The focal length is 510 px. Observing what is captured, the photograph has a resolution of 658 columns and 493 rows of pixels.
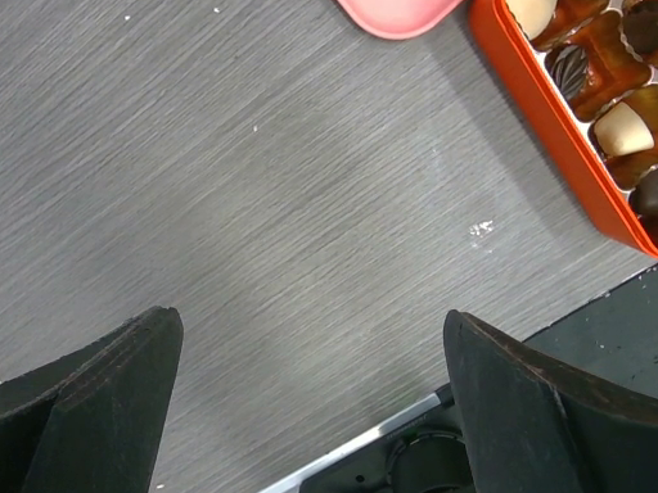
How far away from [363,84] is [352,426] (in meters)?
0.24

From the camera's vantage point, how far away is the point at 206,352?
0.35m

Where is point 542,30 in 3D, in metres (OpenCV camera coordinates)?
(0.118, -0.119, 0.280)

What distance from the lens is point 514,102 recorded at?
1.007 ft

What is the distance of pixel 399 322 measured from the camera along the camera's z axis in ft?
1.13

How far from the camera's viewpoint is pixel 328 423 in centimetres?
36.3

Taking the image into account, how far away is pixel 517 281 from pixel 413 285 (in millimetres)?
68

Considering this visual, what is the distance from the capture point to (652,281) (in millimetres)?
327

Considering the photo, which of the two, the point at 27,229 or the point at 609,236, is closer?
the point at 609,236

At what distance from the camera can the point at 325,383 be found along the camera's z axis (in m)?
0.36

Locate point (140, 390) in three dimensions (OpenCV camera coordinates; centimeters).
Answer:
(-4.3, 3.3, 11.3)

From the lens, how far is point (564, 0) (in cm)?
27.9

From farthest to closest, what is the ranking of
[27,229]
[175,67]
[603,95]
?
1. [27,229]
2. [175,67]
3. [603,95]

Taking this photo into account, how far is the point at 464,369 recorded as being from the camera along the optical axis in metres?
0.13

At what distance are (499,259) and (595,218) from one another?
2.44 inches

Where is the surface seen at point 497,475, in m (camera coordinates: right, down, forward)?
(0.036, 0.048, 0.105)

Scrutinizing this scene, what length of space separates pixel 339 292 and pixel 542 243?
0.14 metres

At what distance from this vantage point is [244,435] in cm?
36.9

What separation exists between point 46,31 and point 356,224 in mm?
228

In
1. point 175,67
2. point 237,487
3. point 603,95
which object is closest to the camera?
point 603,95

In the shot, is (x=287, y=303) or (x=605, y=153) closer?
(x=605, y=153)

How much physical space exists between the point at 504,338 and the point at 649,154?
221 millimetres
